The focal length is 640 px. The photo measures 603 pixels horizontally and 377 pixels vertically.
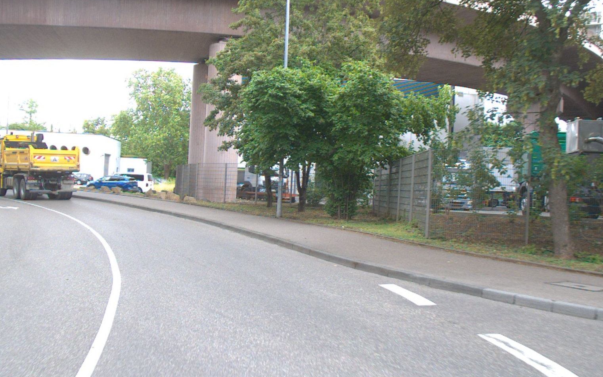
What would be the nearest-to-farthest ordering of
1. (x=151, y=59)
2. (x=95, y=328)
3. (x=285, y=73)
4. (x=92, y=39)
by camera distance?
(x=95, y=328)
(x=285, y=73)
(x=92, y=39)
(x=151, y=59)

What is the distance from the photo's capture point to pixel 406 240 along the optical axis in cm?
1545

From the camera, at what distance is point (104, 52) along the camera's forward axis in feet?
129

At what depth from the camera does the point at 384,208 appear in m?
25.2

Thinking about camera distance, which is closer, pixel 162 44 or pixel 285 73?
pixel 285 73

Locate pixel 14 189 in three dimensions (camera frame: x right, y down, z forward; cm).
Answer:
(-1597, 3, 3520)

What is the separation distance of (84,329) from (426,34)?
14.3m

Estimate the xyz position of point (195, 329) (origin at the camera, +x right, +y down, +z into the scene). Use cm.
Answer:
(-111, 140, 669)

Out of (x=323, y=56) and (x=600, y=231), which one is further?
(x=323, y=56)

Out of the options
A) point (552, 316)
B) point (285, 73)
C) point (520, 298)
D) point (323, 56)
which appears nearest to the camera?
point (552, 316)

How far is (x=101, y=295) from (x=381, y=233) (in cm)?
983

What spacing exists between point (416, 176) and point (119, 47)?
25.7 m

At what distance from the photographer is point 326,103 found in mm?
21368

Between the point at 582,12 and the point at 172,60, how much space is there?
34.0 m

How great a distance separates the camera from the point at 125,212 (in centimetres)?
2683

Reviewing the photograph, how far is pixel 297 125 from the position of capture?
855 inches

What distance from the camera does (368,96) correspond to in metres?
19.7

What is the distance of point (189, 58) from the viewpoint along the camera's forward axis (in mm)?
41425

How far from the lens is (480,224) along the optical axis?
17.3 metres

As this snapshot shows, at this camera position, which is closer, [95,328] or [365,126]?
[95,328]

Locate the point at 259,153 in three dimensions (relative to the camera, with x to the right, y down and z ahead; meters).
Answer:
(-1.64, -1.28, 24.60)

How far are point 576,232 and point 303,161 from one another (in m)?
8.87

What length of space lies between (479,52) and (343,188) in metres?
7.01
